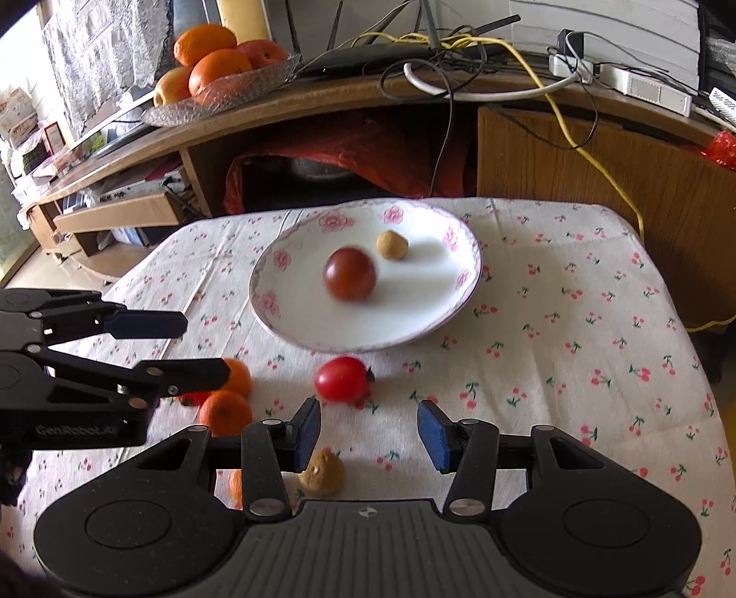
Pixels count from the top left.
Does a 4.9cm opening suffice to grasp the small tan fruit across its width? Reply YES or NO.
YES
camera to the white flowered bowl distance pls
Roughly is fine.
24cm
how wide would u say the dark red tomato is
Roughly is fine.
4cm
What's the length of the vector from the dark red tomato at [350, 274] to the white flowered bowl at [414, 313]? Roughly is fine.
5cm
